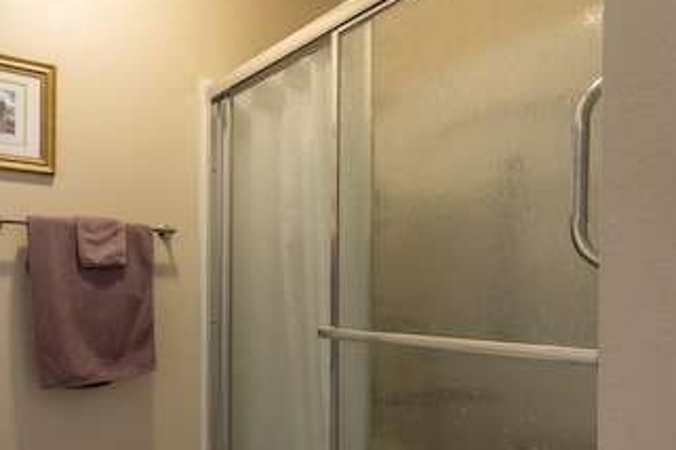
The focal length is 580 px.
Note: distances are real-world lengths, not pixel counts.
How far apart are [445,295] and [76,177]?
1211 millimetres

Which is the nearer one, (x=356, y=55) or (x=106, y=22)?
(x=356, y=55)

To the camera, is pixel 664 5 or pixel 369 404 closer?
pixel 664 5

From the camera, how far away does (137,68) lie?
200 cm

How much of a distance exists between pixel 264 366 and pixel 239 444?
0.34 m

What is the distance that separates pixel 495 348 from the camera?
4.04ft

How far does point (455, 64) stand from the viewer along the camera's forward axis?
4.67ft

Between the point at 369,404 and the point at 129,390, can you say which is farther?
the point at 129,390

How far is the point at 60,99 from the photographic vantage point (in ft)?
5.91

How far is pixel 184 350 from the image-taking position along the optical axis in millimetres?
2000

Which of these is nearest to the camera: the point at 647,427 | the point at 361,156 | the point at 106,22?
the point at 647,427

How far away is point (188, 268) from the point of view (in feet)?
6.70

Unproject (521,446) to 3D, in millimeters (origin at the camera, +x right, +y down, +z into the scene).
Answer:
(357, 450, 1215)

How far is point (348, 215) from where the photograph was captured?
1.63 meters

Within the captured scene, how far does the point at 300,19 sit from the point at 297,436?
168 cm

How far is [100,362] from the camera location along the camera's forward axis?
1671 mm

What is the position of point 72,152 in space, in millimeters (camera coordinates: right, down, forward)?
(-866, -241, 1806)

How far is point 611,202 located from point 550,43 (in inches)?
17.8

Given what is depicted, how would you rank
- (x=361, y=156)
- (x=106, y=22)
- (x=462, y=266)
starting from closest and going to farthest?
(x=462, y=266) < (x=361, y=156) < (x=106, y=22)

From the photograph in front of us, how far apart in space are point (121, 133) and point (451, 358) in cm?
130

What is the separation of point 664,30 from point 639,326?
0.40m

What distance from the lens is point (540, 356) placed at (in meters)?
1.16

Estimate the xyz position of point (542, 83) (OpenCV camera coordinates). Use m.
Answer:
(0.37, -0.26, 1.28)
